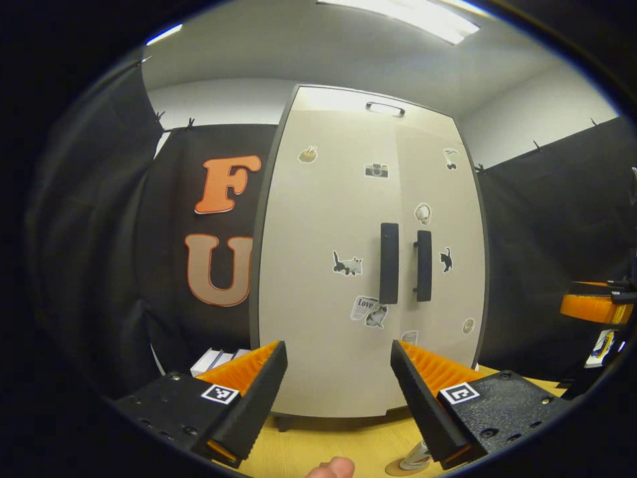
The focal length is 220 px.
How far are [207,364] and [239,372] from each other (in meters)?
0.46

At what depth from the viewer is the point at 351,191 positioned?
40.5cm

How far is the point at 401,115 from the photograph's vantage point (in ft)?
1.55

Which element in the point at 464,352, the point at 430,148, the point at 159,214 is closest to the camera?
the point at 464,352

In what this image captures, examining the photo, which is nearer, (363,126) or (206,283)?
(363,126)

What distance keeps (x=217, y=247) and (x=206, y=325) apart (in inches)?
15.13

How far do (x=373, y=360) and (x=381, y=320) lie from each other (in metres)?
0.10

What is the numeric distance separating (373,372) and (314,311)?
193 millimetres

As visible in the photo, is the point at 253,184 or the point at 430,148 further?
the point at 253,184

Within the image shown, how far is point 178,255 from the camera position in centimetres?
77.4

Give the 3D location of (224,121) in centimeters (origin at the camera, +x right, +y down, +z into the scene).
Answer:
(-58.6, -79.2, 100.6)

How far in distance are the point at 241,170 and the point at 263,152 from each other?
14.4cm

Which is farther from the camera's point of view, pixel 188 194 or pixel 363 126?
pixel 188 194

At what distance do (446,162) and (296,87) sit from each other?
512 mm

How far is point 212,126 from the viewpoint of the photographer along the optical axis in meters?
0.91

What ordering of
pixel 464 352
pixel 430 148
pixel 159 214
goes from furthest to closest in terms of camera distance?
pixel 159 214 → pixel 430 148 → pixel 464 352

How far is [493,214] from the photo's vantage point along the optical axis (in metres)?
0.90

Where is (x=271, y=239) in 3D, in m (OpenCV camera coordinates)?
(-0.083, 0.001, 0.371)

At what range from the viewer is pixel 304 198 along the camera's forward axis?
39.5 centimetres

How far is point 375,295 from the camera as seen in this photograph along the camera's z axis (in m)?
0.36

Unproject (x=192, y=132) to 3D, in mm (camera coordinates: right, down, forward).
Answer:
(-721, -664, 884)

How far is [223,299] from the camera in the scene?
2.544 ft

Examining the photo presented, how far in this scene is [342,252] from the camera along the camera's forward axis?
1.226 feet
